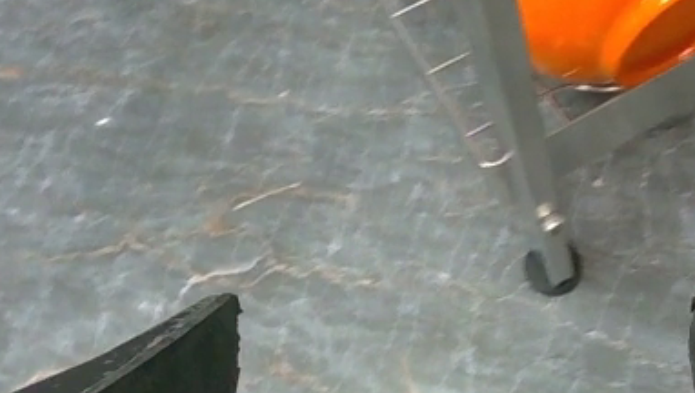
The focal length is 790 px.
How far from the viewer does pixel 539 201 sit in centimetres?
24.8

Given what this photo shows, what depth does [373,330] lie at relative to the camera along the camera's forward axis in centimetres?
33.1

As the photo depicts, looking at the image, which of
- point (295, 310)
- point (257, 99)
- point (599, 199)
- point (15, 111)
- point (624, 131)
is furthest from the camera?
point (15, 111)

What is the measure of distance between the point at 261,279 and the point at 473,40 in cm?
20.4

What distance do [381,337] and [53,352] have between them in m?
0.16

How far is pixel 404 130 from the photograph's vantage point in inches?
14.79

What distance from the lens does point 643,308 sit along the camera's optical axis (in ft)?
0.96

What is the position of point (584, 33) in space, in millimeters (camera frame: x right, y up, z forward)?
(76, 52, 244)

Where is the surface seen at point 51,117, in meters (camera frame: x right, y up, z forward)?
(-0.160, 0.043, 0.466)

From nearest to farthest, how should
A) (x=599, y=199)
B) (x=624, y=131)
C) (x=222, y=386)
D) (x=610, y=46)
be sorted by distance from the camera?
(x=222, y=386), (x=610, y=46), (x=624, y=131), (x=599, y=199)

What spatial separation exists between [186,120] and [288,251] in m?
0.11

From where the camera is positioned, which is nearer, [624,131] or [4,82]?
[624,131]

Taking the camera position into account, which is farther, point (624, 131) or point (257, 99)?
point (257, 99)

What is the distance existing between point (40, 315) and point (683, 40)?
31.5 cm

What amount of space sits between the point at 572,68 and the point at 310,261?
153 millimetres

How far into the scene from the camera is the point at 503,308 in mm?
315

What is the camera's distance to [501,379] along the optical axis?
301 mm

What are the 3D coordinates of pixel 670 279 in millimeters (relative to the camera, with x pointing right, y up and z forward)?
(128, -33, 294)

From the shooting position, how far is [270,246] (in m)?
0.37

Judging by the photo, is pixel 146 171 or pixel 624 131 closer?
pixel 624 131

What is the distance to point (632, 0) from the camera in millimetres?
232

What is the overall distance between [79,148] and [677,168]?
30.8 centimetres

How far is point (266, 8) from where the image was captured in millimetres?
449
